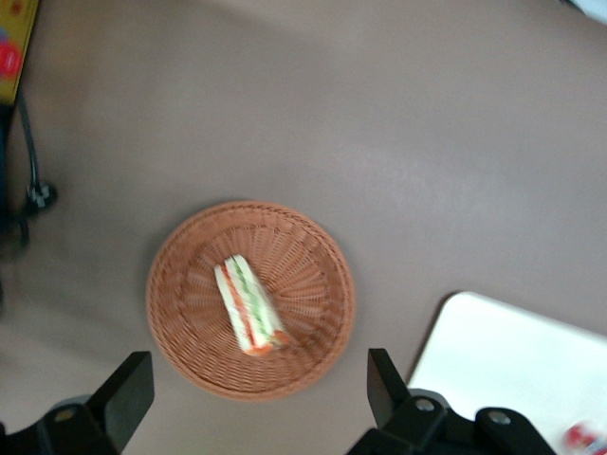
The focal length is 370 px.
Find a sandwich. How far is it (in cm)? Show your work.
Position in the image: (249, 306)
Edge pixels: (229, 316), (266, 295)
Span in pixels = √((266 − 229)² + (316 − 295)²) = 43 px
Real span ≈ 5.5 cm
Distance = focal length × real span / span in pixels = 370 × 5.5 / 43 = 47.3 cm
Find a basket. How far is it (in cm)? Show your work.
Position in the image: (313, 352)
Edge pixels: (146, 300), (355, 300)
Span in pixels = 355 − 146 = 209 px
Real span ≈ 29.4 cm
Distance = focal length × real span / span in pixels = 370 × 29.4 / 209 = 52.0 cm
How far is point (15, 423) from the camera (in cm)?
59.0
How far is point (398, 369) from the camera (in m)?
0.601
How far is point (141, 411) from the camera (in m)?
0.135
